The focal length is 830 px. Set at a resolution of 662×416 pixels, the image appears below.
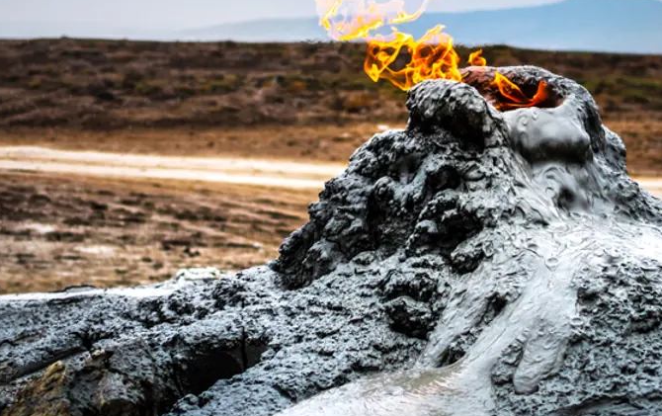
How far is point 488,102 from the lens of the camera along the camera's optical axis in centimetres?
455

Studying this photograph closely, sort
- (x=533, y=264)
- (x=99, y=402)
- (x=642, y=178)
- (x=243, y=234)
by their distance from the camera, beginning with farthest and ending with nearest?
(x=642, y=178), (x=243, y=234), (x=533, y=264), (x=99, y=402)

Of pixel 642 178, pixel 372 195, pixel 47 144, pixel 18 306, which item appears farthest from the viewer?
pixel 47 144

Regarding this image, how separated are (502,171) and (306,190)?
9.69 m

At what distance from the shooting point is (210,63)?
102 feet

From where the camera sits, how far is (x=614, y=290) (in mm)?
3601

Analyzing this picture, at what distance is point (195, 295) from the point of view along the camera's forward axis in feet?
15.8

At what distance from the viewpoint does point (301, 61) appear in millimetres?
31333

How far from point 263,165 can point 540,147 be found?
11.9 metres

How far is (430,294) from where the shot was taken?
410cm

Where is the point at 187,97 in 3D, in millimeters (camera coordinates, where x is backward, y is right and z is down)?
(-24080, -4142, -3213)

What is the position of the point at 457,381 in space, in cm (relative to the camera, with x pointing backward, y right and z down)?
(-361, 55, 75)

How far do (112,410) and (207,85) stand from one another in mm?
22847

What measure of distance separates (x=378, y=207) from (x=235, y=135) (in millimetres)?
15159

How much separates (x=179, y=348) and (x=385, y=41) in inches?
84.1

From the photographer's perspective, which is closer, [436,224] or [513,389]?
[513,389]

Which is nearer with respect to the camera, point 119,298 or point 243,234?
point 119,298

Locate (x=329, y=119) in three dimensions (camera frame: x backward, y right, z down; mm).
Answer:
(-21213, -29, -2292)

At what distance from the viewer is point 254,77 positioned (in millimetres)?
27305

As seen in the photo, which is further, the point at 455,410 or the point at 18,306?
the point at 18,306

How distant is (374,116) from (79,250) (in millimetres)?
12374

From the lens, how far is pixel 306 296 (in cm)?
445

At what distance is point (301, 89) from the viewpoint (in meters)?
25.1
